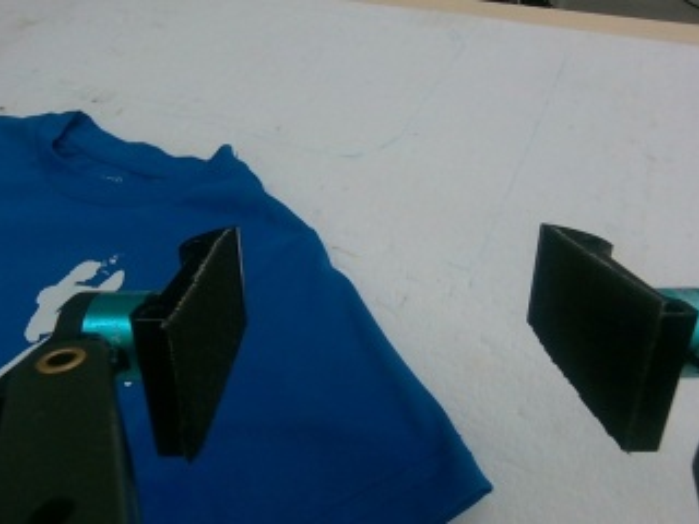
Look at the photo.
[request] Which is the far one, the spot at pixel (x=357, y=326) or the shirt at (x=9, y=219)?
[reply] shirt at (x=9, y=219)
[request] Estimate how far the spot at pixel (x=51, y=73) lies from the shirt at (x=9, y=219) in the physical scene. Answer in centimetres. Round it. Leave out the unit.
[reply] 19
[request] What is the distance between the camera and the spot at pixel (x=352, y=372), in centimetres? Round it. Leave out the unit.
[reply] 18
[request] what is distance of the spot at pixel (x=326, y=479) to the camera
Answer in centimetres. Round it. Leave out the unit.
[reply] 16
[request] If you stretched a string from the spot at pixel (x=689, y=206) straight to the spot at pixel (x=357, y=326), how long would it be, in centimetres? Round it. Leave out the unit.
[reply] 17
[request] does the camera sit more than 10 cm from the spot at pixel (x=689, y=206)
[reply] yes
